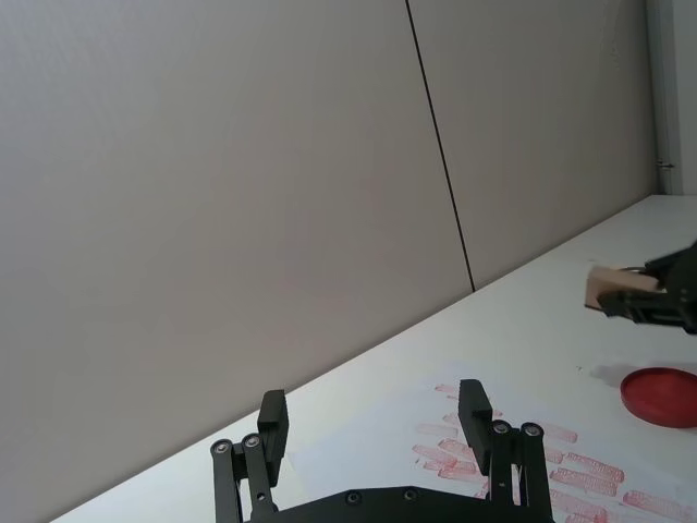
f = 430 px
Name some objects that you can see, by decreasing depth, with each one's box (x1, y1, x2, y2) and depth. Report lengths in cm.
white paper sheet: [291, 366, 697, 523]; 37.7 cm
red round dish: [621, 367, 697, 428]; 33.0 cm

